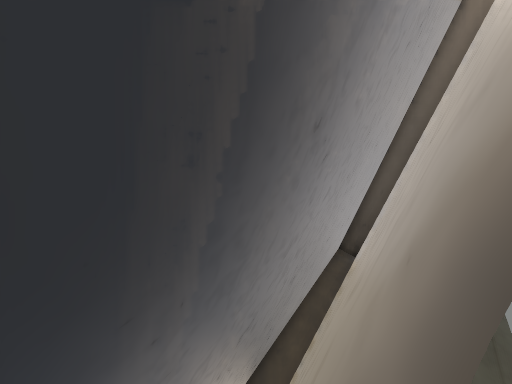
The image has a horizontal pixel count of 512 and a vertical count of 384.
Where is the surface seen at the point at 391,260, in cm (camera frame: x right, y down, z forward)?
(3.2, 1.6, 6.6)

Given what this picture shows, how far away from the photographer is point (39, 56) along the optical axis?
0.07 m

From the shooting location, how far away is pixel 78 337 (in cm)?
13.7

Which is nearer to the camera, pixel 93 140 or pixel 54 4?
pixel 54 4

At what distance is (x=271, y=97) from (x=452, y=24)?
1299 millimetres

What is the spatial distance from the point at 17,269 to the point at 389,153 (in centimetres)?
140.9

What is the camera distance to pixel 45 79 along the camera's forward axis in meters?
0.08

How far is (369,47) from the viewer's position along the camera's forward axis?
0.33 m

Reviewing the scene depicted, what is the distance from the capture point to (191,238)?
0.18 m

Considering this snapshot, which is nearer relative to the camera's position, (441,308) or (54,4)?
(441,308)

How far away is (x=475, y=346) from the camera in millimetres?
15

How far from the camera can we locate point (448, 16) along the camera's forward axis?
90.9 cm

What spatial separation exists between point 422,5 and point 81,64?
0.59 m

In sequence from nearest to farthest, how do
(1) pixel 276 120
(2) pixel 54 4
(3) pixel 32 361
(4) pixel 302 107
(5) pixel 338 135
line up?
(2) pixel 54 4 < (3) pixel 32 361 < (1) pixel 276 120 < (4) pixel 302 107 < (5) pixel 338 135

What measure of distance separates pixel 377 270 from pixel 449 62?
1369 millimetres

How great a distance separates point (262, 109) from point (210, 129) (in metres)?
0.05

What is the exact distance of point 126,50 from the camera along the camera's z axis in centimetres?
9.4

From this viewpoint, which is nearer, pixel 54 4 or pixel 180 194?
pixel 54 4

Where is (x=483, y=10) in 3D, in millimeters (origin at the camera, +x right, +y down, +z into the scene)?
(834, -666, 1024)

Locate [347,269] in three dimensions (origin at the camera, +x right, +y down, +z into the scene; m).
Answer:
(0.456, 0.386, 1.391)

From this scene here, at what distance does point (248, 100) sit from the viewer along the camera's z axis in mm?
167

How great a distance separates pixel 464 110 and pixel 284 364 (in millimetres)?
955

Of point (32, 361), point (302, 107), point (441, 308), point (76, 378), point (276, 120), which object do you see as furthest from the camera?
point (302, 107)
